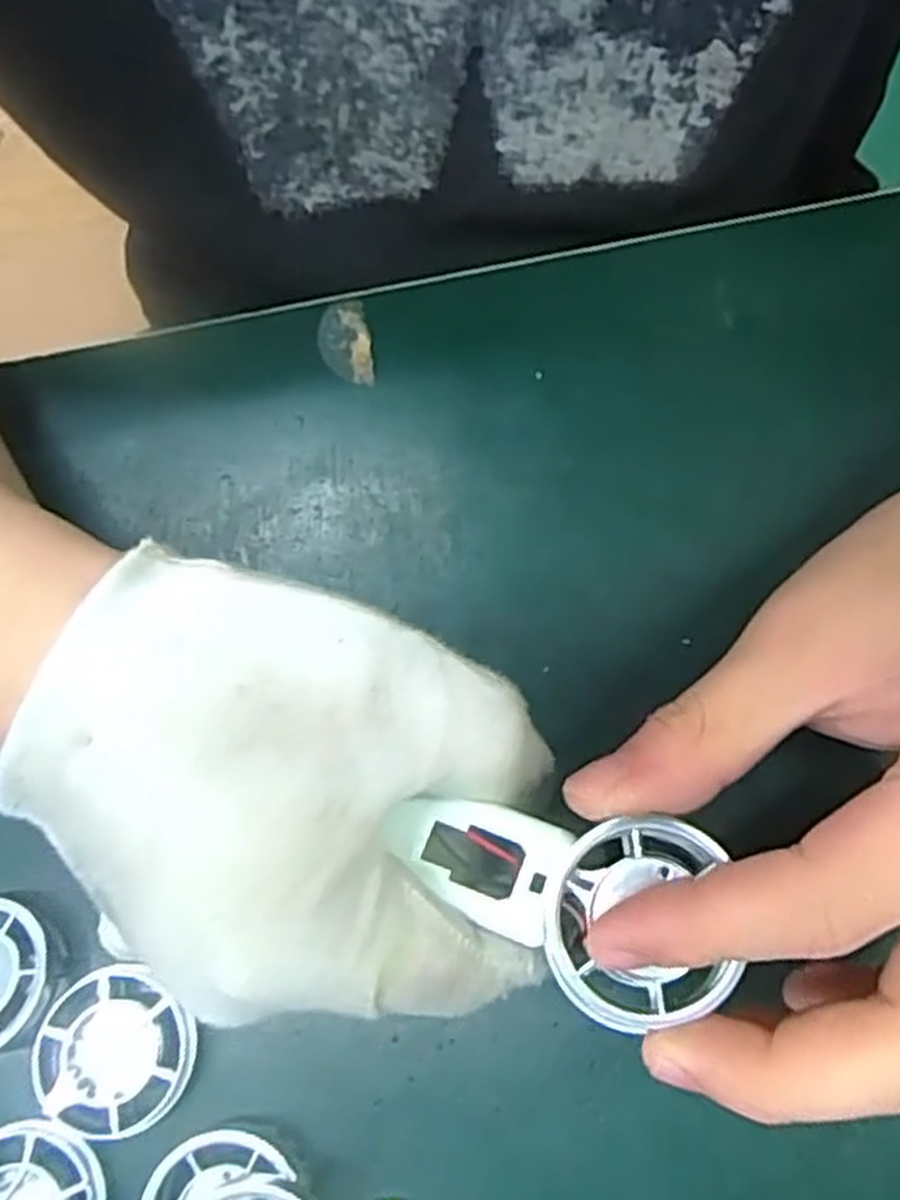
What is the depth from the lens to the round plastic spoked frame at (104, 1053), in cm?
22.8
